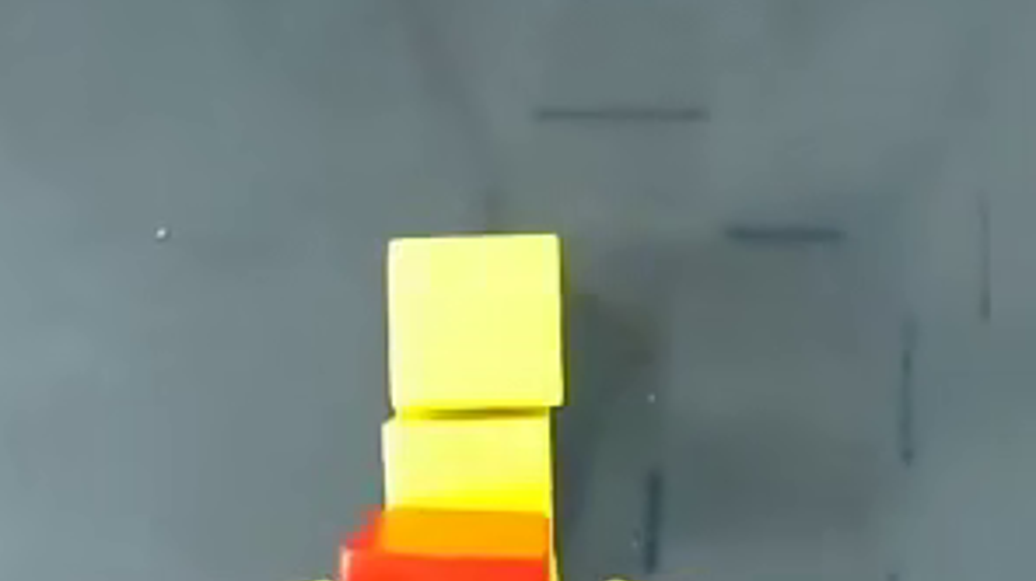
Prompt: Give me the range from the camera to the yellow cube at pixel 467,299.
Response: approx. 12.6 cm

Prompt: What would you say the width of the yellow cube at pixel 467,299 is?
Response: approx. 2.9 cm

